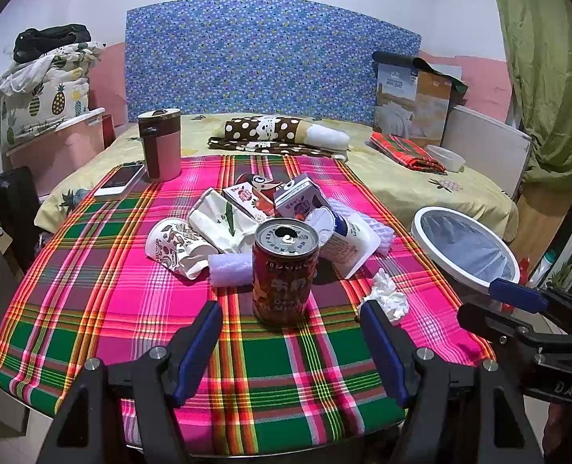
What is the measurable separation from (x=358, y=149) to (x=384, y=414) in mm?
1050

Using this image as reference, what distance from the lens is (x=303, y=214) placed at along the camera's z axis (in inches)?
11.39

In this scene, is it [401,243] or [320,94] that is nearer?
[401,243]

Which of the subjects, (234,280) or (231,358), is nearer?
(231,358)

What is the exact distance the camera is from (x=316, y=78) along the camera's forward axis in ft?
4.28

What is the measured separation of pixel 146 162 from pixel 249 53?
122.2cm

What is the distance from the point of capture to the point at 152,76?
1109 millimetres

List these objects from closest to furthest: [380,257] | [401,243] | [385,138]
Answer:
1. [380,257]
2. [401,243]
3. [385,138]

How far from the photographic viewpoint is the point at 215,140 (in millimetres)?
817

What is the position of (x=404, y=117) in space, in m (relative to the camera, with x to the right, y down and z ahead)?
(0.660, -0.648, 1.159)

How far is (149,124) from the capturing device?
35.8 centimetres

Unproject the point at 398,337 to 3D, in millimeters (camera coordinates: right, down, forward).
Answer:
(44, 41, 83)

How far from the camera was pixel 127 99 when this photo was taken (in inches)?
45.06

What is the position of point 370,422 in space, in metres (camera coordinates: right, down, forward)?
(0.063, 0.142, 0.135)

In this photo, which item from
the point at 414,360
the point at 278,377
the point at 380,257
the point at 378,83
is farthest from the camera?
the point at 378,83

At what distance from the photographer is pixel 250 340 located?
194mm

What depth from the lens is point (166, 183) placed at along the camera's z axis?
42.7cm

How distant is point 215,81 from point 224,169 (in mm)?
1103

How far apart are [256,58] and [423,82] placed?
945mm

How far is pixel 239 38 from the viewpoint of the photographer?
1.09m

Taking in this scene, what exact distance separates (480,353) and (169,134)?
56.2 cm

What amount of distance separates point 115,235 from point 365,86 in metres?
1.63

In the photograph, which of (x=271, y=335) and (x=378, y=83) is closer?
(x=271, y=335)
